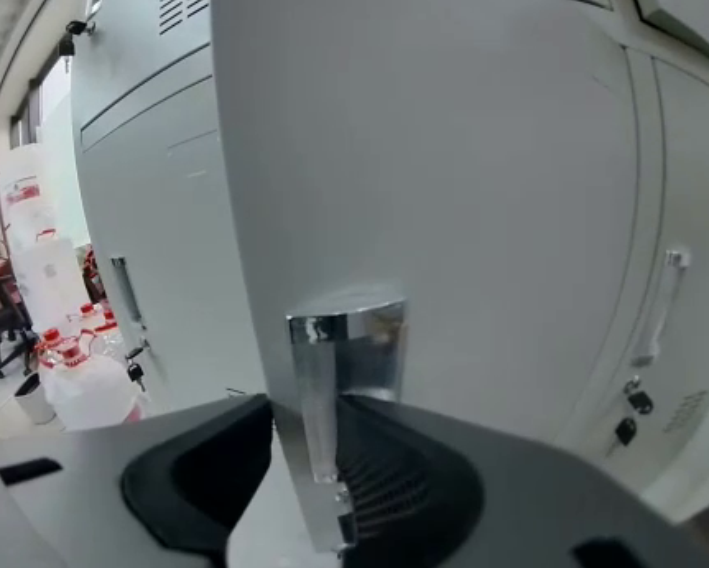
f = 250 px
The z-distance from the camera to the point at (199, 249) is 19.7 centimetres.
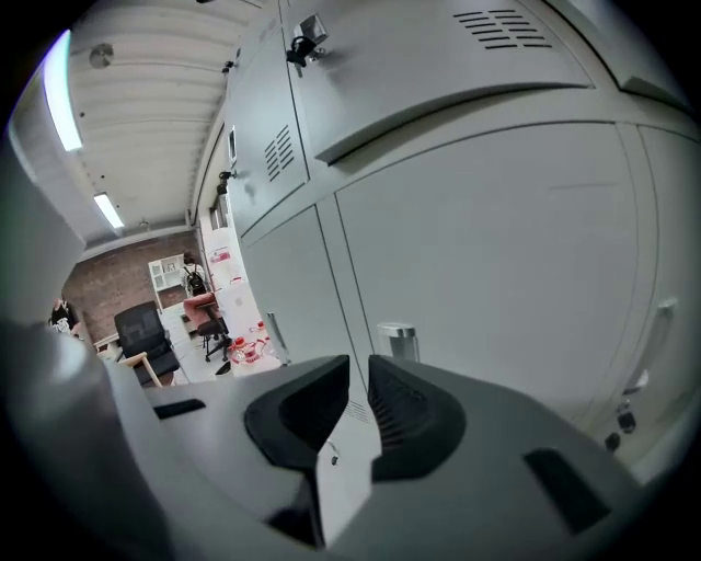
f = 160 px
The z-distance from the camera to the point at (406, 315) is 15.1 centimetres.
